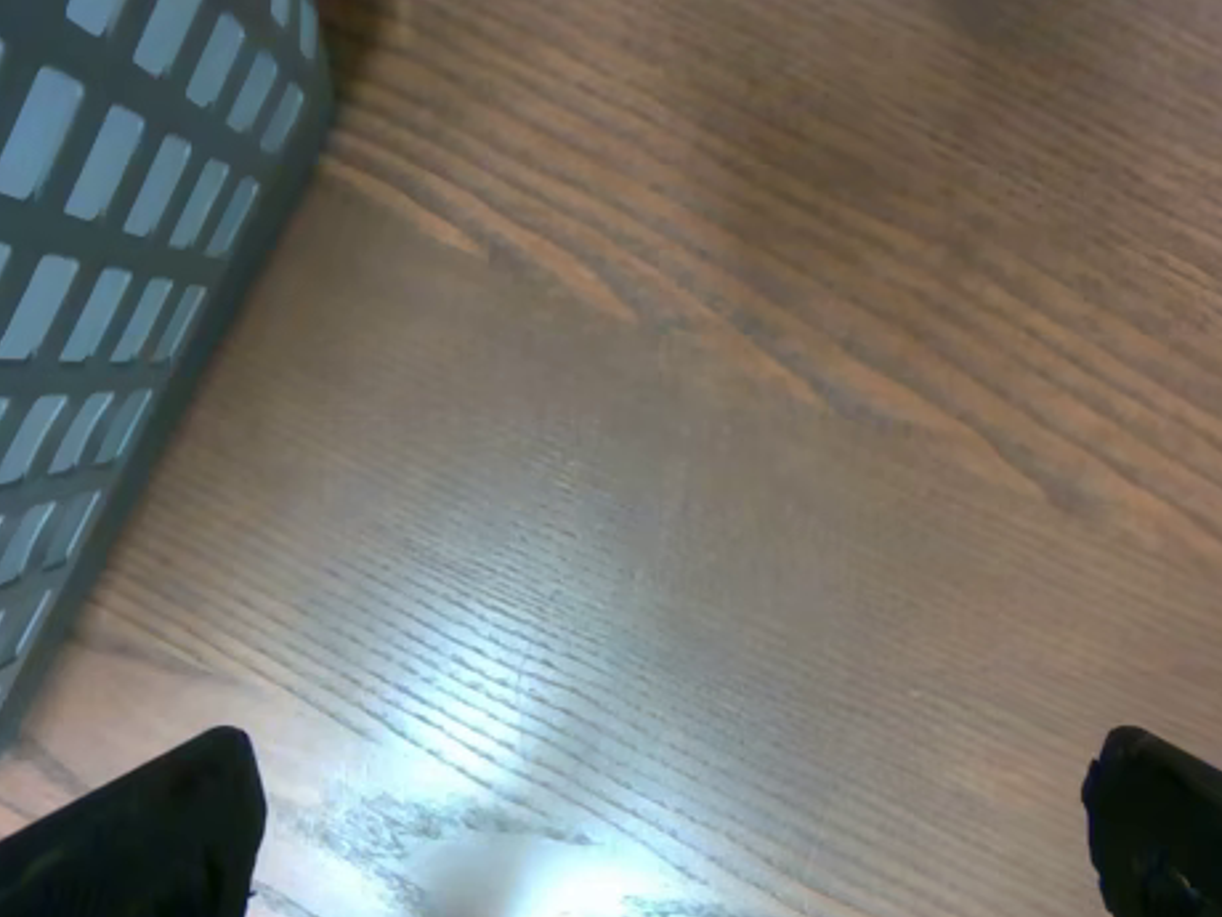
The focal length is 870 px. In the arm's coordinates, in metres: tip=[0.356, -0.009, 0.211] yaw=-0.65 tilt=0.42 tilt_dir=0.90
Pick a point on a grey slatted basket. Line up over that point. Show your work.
Grey slatted basket: at (65, 139)
Going straight down, the gripper lands at: (655, 547)
Gap right in the picture: about -0.123 m
Gap up in the picture: about 0.100 m
Picture right, in the arm's axes = (cos(yaw), sin(yaw)) = (cos(-0.65), sin(-0.65)) = (0.796, -0.605)
Picture up, in the arm's axes = (-sin(yaw), cos(yaw)) = (0.605, 0.796)
Move = gap right * picture right + gap up * picture up = -0.123 * (0.796, -0.605) + 0.100 * (0.605, 0.796) = (-0.037, 0.154) m
New position = tip + move = (0.356, -0.009) + (-0.037, 0.154) = (0.319, 0.145) m
Distance to move = sqrt((-0.037)^2 + 0.154^2) = 0.158 m
Lined up before moving (within 0.02 m)? 0.158 >= 0.02, so no
